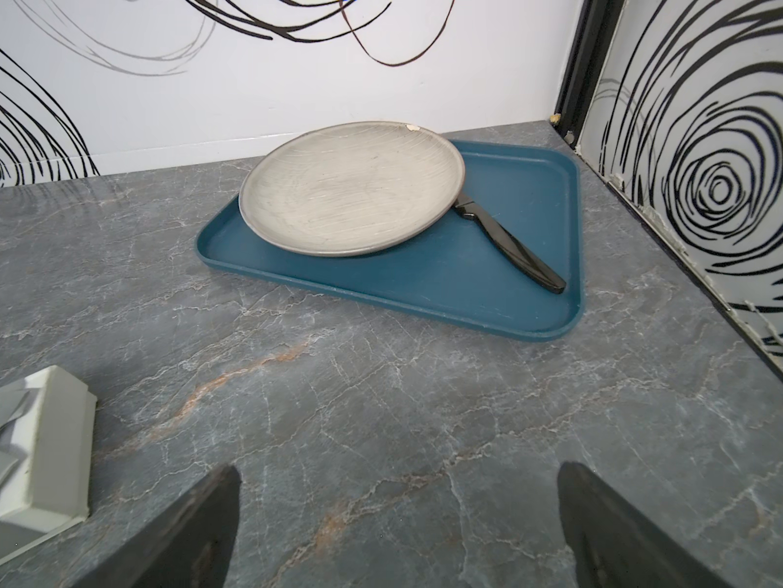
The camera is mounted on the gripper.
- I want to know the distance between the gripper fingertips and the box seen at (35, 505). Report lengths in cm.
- 17.5cm.
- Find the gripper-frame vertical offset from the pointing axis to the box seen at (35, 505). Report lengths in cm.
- 5.7cm down.
